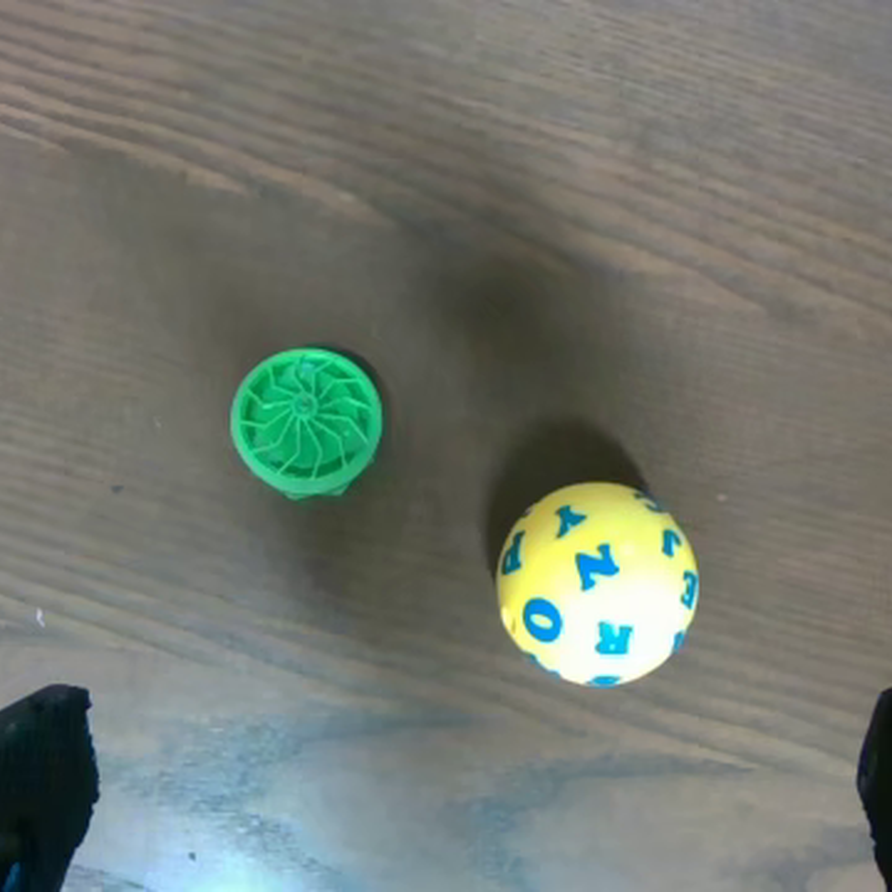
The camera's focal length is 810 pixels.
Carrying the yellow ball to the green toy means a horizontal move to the left in the frame.
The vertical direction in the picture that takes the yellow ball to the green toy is up.
